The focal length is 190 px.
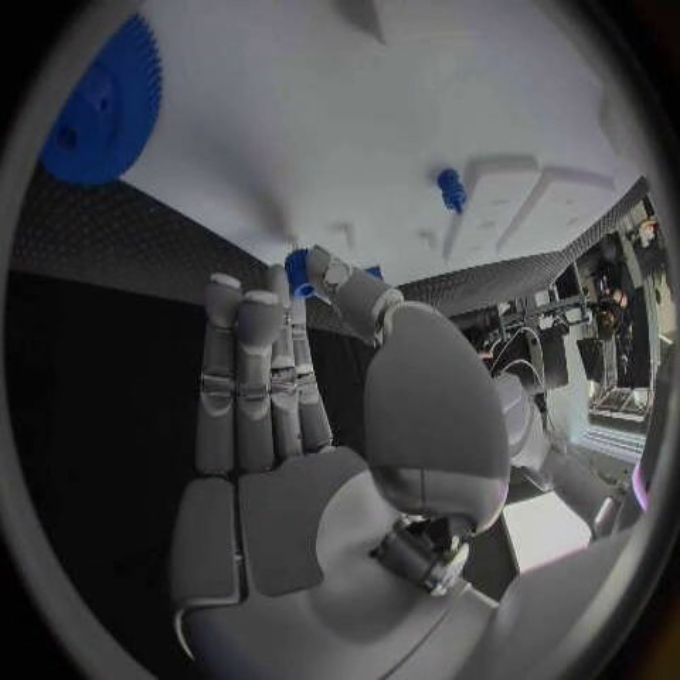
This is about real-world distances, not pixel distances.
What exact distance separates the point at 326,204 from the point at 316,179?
0.019m

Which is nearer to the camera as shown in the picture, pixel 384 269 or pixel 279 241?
pixel 279 241

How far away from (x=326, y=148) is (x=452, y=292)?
34.3cm

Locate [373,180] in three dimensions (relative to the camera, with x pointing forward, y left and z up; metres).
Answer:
(0.092, -0.022, 0.071)

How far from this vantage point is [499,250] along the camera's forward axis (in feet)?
0.539

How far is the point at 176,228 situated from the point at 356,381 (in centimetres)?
146.8

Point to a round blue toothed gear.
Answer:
(101,104)

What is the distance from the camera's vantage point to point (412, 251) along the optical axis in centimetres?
17.1

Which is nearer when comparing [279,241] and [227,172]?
[227,172]

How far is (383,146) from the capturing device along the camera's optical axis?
0.072 meters

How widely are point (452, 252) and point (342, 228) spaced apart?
114mm

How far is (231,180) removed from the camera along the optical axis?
7.5cm

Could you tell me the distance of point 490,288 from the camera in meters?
0.323

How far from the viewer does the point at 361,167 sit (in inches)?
3.31

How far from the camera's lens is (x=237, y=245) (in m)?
0.124

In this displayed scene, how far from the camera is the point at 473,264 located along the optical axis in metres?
0.204

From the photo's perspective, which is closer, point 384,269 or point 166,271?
point 166,271

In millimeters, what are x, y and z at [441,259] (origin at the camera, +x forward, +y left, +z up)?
(192, -122, 73)
